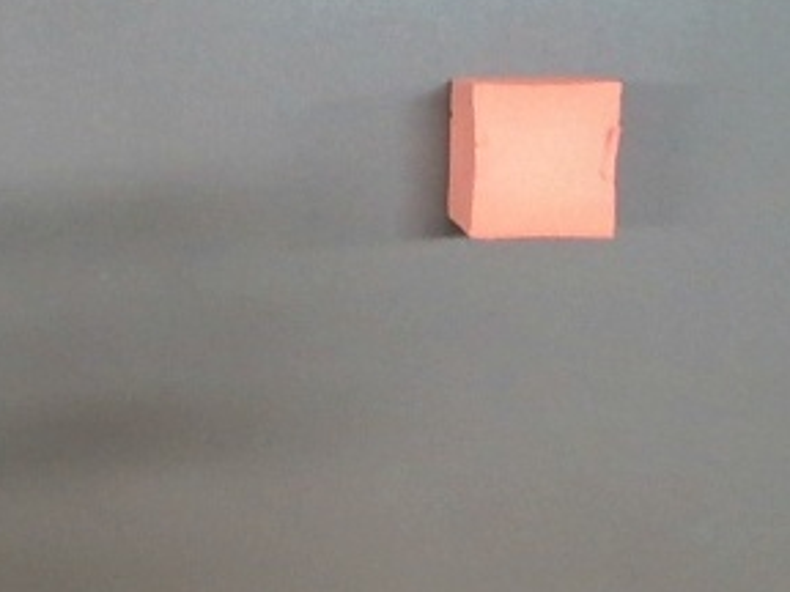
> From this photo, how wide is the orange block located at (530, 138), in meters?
0.066 m
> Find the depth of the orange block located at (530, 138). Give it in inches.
17.0 in
